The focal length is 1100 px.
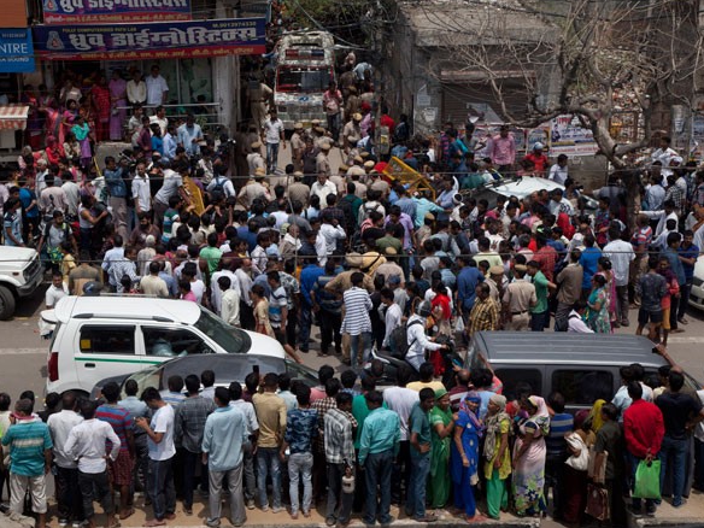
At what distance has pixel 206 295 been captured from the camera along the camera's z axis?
16.0m

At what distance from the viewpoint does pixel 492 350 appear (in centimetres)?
1203

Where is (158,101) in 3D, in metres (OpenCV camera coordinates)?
(-4.24, -3.55, 24.03)

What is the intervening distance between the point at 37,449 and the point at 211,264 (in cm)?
601

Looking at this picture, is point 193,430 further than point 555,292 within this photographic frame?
No

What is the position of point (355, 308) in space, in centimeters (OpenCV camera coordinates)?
(4, 59, 1479)

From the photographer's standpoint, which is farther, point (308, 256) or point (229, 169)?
point (229, 169)

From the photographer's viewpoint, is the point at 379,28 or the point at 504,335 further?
the point at 379,28

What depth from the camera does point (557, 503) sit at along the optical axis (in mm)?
11399

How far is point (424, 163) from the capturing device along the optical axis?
840 inches

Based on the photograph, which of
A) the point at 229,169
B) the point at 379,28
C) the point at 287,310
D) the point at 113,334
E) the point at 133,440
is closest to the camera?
the point at 133,440

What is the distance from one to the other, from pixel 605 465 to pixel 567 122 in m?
13.4

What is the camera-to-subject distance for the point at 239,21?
23.2 metres

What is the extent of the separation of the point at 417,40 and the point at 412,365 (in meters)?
13.0

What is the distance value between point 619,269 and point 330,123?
13.6 m

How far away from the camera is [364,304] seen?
48.5 ft

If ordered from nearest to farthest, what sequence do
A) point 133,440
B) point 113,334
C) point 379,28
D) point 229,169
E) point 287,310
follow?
point 133,440, point 113,334, point 287,310, point 229,169, point 379,28

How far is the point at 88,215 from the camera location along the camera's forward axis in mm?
18533

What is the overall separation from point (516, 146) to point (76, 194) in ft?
31.7

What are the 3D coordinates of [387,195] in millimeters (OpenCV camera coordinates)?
(609, -1167, 18840)

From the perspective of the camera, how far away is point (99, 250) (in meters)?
19.0

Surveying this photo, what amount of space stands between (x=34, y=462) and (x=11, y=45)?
14.4m

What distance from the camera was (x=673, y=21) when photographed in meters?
20.8
